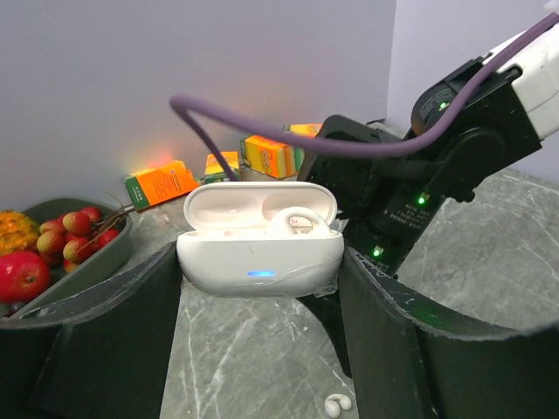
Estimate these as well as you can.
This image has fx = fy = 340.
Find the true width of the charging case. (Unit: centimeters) Around 6.4 cm
